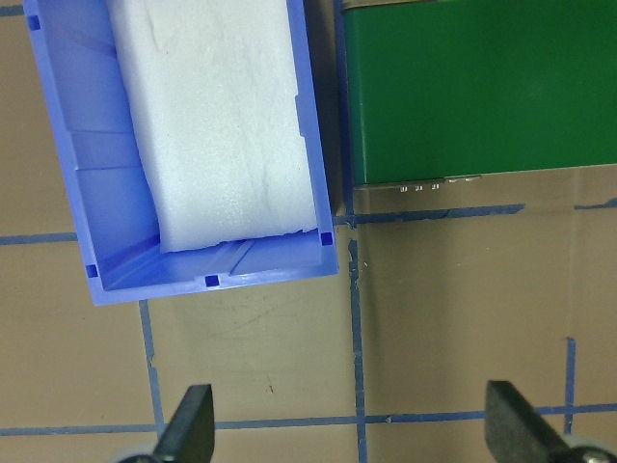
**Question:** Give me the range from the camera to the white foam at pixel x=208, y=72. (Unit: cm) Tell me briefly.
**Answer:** The white foam sits about 43.0 cm away.

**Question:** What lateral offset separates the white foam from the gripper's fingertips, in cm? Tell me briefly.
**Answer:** 11.3 cm to the left, approximately.

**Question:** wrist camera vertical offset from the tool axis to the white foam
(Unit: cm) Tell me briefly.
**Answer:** That's 18.0 cm up, gripper frame.

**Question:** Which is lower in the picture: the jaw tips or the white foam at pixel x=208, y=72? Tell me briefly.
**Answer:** In the picture, the jaw tips appear lower than the white foam at pixel x=208, y=72.

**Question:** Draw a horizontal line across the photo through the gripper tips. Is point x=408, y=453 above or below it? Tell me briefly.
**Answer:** Point x=408, y=453 appears below the gripper tips in the photo.

